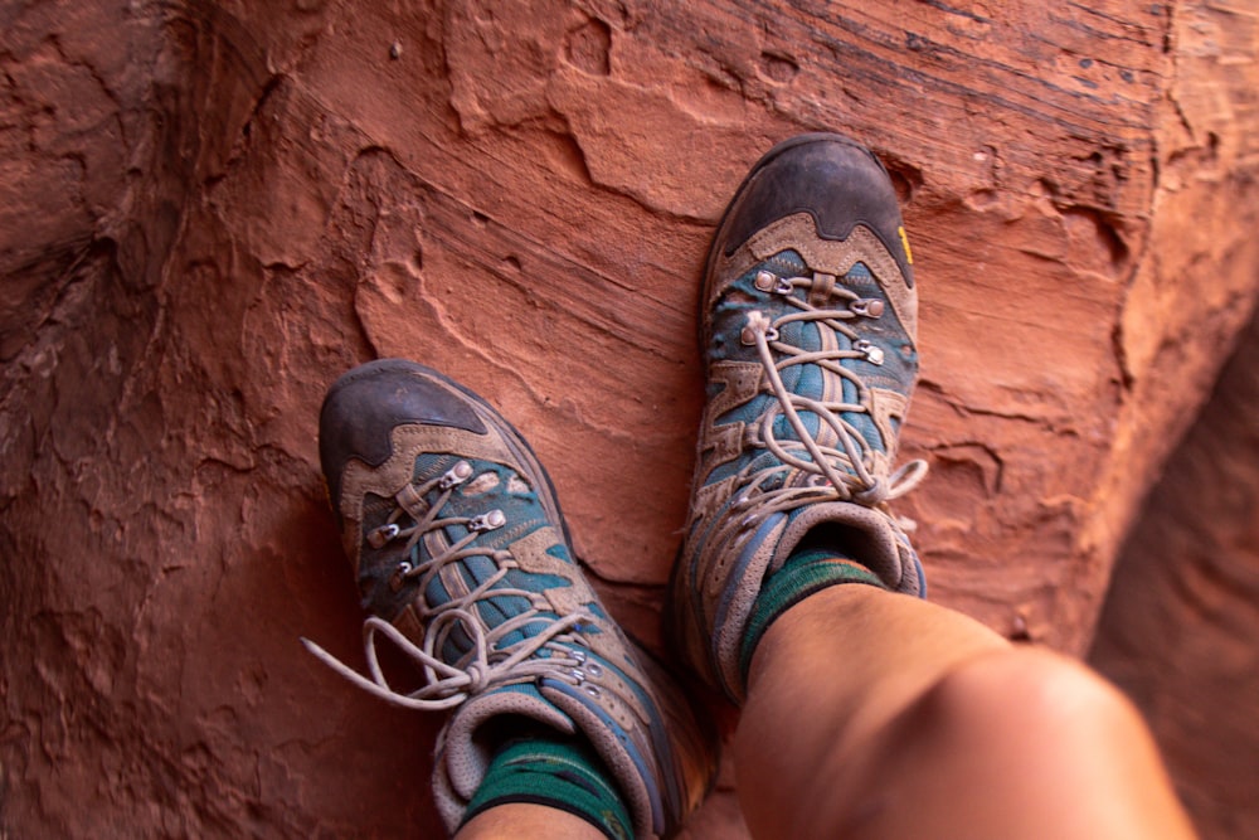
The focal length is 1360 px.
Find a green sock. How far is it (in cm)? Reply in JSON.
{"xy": [798, 588], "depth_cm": 58.6}
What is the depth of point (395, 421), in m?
0.675
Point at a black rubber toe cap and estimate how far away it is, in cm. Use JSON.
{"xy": [818, 194], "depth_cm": 68.9}
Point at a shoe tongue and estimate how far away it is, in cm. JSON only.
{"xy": [482, 742], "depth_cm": 62.2}
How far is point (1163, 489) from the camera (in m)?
0.935
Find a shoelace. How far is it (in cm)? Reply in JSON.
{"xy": [461, 615], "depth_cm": 65.7}
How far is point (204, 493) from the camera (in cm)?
72.9
